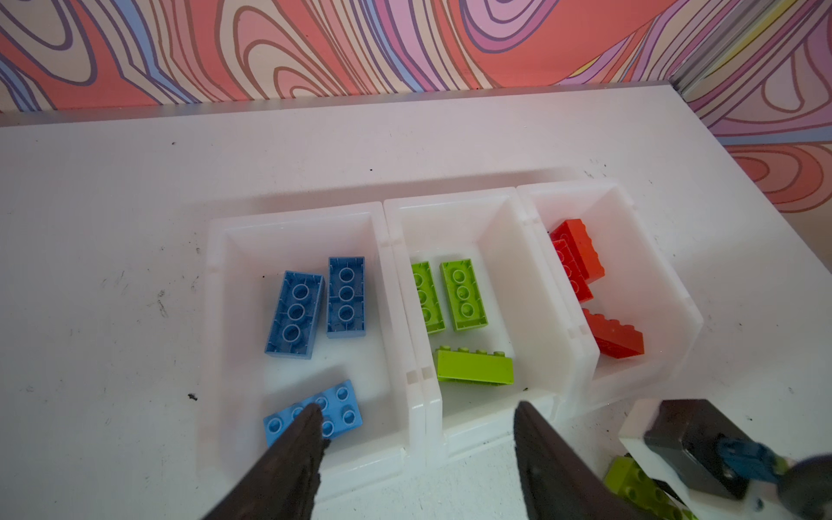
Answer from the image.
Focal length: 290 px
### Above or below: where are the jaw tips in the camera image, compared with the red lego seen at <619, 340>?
below

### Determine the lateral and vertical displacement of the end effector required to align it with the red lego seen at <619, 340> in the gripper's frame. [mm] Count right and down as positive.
(+188, +99)

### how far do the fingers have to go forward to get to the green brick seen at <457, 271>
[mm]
191

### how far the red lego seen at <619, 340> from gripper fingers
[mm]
256

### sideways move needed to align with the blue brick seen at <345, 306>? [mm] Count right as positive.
-59

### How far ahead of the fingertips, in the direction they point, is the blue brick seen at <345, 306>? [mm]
138

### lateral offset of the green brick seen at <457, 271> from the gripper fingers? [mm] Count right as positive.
+42

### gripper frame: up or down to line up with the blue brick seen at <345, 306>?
down

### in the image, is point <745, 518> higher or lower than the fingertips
lower

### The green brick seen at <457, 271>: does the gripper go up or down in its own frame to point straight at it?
down

